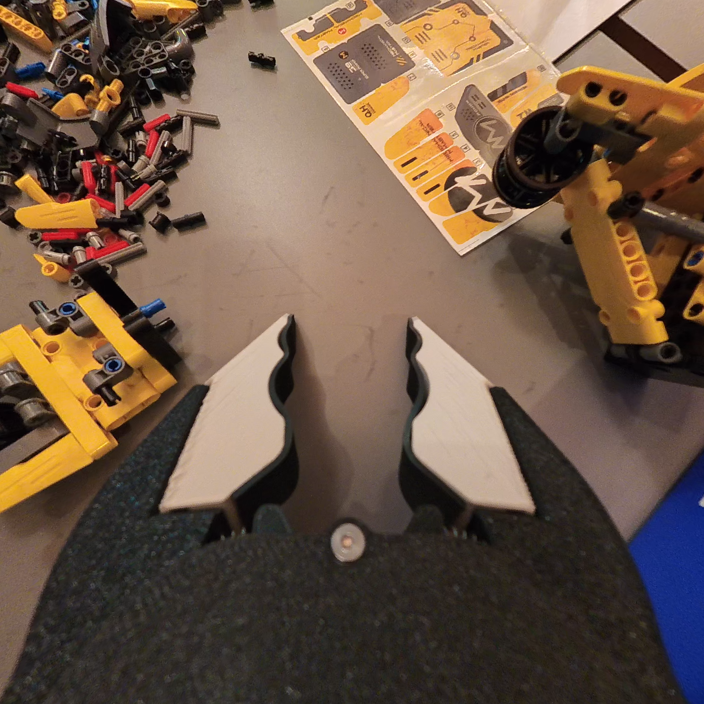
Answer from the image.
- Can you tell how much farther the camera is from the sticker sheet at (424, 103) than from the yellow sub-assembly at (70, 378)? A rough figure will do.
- about 5 cm
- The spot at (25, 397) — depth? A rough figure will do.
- about 13 cm
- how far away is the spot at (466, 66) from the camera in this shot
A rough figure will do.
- about 19 cm
